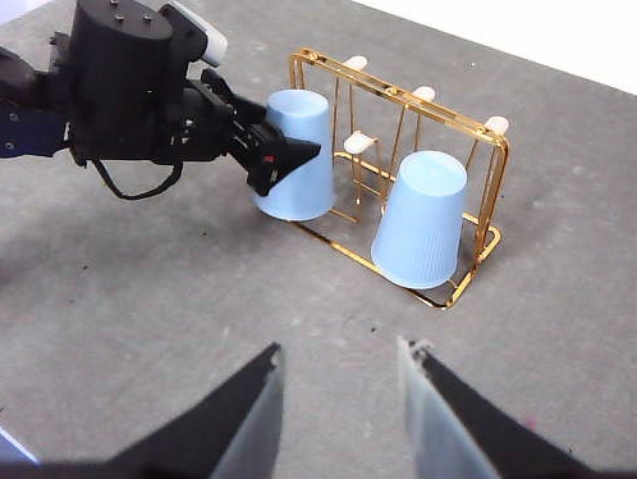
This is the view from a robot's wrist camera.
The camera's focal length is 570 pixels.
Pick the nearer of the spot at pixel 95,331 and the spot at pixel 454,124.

It looks like the spot at pixel 454,124 is nearer.

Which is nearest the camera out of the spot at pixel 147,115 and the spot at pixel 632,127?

The spot at pixel 147,115 is the nearer one.

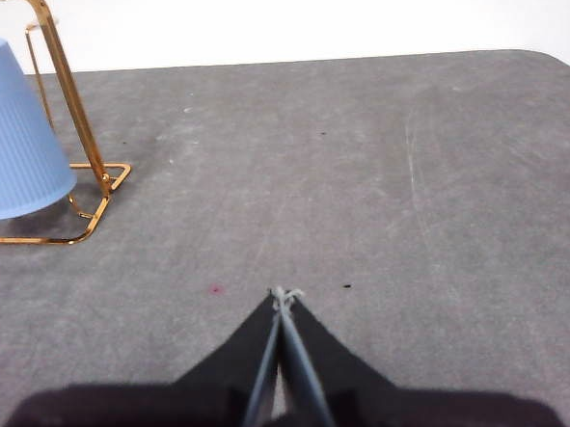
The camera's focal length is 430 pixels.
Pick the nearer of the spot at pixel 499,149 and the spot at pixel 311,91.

It looks like the spot at pixel 499,149 is nearer.

